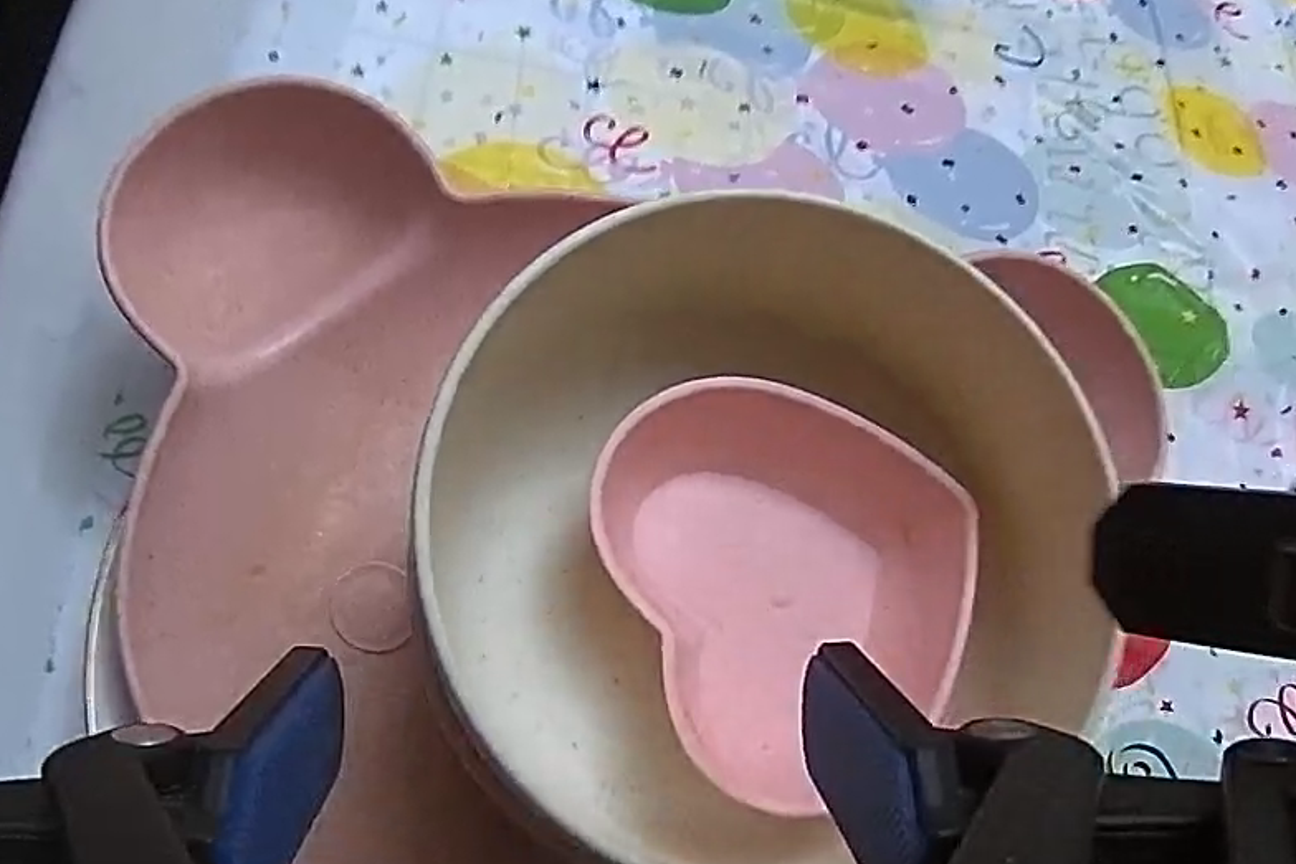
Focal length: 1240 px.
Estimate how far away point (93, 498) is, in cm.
28.2
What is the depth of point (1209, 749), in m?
0.297
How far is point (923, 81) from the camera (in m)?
0.386
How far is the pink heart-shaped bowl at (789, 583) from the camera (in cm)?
22.2
